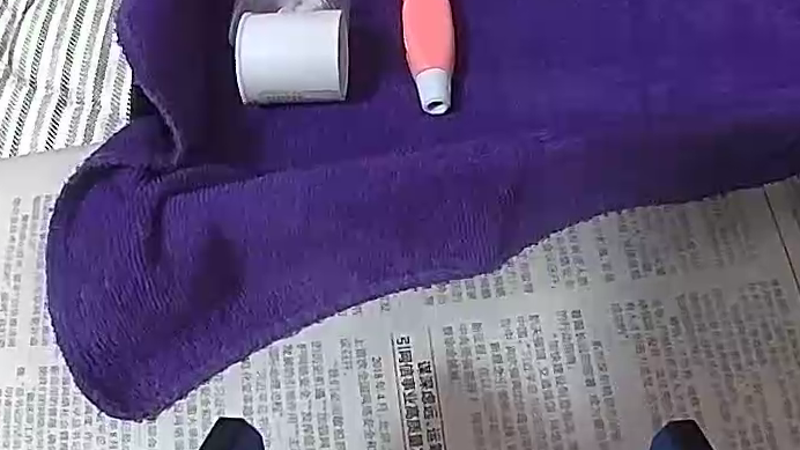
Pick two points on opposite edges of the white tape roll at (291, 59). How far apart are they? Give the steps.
True span ≈ 2.7 cm
Opposite edges: (289, 11), (293, 102)
Span in the image = √((293 - 289)² + (102 - 11)²) = 91 px
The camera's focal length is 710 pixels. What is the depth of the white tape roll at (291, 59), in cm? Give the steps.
Distance from the camera = focal length · true span / span in the image = 710 · 2.7 / 91 = 21.1 cm
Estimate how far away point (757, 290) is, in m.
0.198
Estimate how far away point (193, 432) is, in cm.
17.6
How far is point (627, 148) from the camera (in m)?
0.179
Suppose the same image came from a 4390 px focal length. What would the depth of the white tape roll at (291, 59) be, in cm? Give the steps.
Distance from the camera = focal length · true span / span in the image = 4390 · 2.7 / 91 = 130.3 cm
